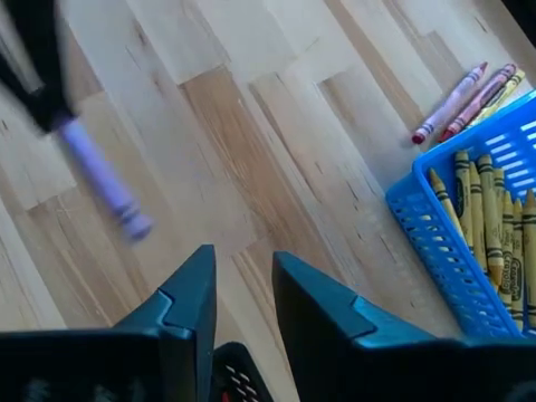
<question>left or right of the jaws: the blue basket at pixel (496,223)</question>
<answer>right</answer>
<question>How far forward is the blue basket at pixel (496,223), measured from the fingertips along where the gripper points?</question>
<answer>12.8 centimeters</answer>
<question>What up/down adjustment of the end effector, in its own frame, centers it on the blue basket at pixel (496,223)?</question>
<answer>4.5 centimeters down</answer>
